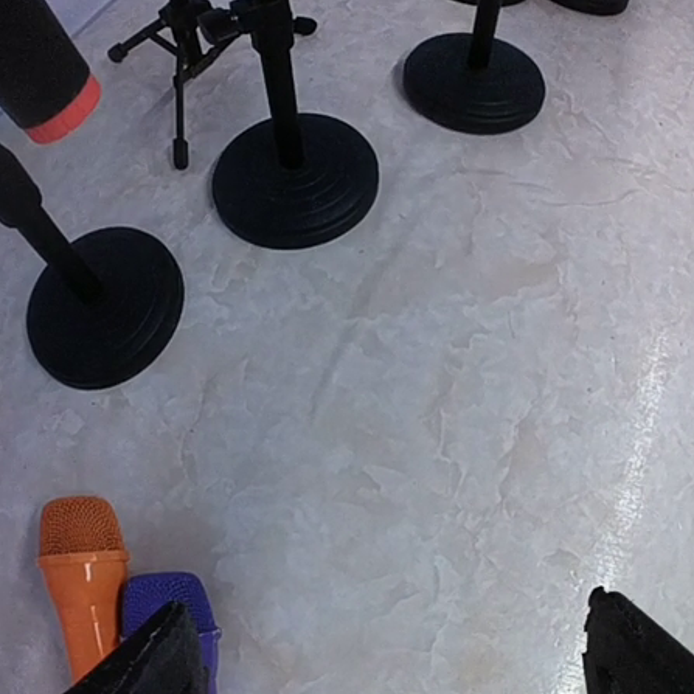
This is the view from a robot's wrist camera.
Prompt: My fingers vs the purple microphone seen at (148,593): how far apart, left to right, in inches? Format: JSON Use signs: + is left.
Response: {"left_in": 4.3}

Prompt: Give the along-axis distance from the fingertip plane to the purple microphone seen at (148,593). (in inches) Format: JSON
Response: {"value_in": 3.4}

